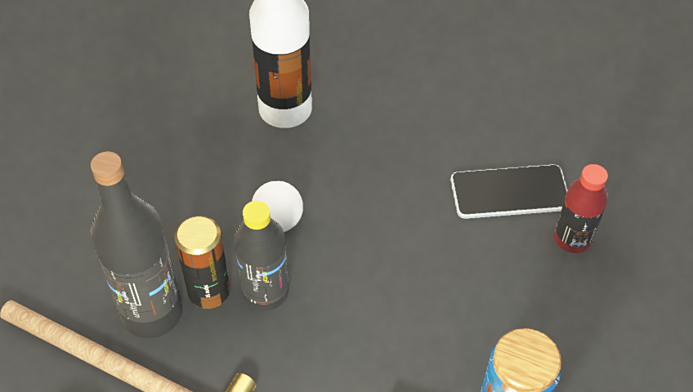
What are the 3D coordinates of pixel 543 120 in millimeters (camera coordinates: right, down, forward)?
(280, -107, 1426)

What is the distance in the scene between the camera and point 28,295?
1.255 meters

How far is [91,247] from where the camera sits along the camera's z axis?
1297mm

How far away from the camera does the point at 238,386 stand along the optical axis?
1157 millimetres

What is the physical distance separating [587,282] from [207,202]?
19.89 inches

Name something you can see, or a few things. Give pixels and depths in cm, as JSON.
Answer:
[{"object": "ball", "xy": [281, 202], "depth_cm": 126.3}, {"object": "phone", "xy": [508, 191], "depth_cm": 134.3}, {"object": "jar", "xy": [523, 363], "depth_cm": 103.8}, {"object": "bottle", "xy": [133, 253], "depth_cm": 107.1}]

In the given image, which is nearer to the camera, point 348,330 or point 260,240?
point 260,240

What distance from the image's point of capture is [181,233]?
115.1 centimetres

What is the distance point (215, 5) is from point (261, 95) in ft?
0.821

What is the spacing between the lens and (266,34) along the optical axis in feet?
4.162

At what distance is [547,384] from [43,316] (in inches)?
23.80

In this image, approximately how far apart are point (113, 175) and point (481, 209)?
1.733 ft

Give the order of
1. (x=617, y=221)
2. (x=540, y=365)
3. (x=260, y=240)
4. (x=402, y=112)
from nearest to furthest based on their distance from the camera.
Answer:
(x=540, y=365), (x=260, y=240), (x=617, y=221), (x=402, y=112)

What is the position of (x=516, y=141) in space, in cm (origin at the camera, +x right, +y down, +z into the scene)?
(23.8, -7.6, 140.3)

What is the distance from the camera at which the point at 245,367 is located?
120.0cm

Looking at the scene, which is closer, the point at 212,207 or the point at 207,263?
the point at 207,263

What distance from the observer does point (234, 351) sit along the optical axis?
47.72 inches

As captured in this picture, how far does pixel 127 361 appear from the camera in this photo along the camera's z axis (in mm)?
1178
